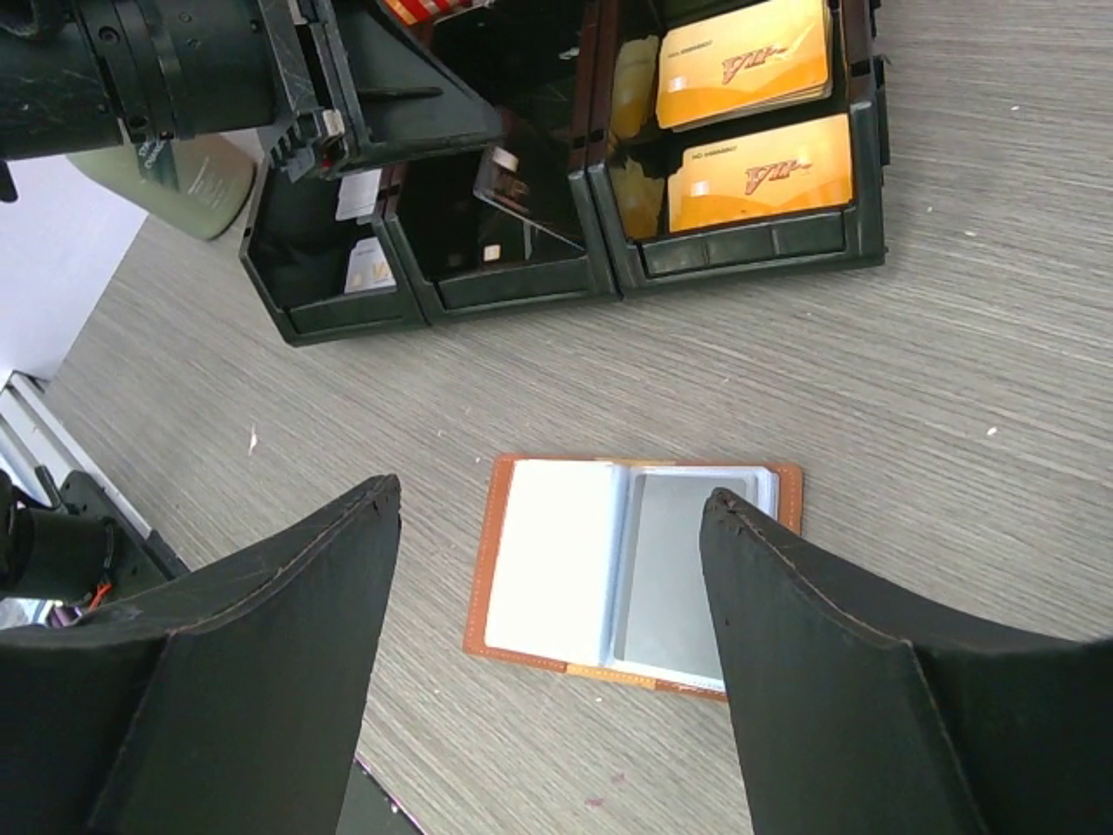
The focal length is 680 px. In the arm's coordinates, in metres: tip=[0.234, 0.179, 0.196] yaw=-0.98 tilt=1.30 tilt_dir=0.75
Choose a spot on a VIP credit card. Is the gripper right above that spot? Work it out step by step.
VIP credit card: pixel (752, 60)
Going straight down, the gripper lands at: (746, 596)
Offset right in the image ≈ 0.037 m
Offset up in the image ≈ 0.260 m
Image right, in the arm's axes = (cos(yaw), sin(yaw)) = (cos(-0.98), sin(-0.98)) = (0.557, -0.830)
Image up, in the arm's axes = (-sin(yaw), cos(yaw)) = (0.830, 0.557)
Move = offset right × image right + offset up × image up = 0.037 × (0.557, -0.830) + 0.260 × (0.830, 0.557) = (0.236, 0.114) m
Goal = tip + move = (0.234, 0.179) + (0.236, 0.114) = (0.470, 0.293) m
Distance to move = √(0.236² + 0.114²) = 0.262 m
Lined up (within 0.02 m)? 0.262 ≥ 0.02, so no
